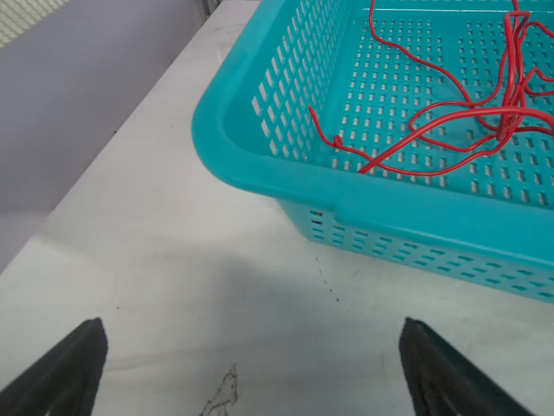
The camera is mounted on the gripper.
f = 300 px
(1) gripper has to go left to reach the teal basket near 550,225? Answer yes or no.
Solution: no
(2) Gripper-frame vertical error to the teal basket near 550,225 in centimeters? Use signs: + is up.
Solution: +4
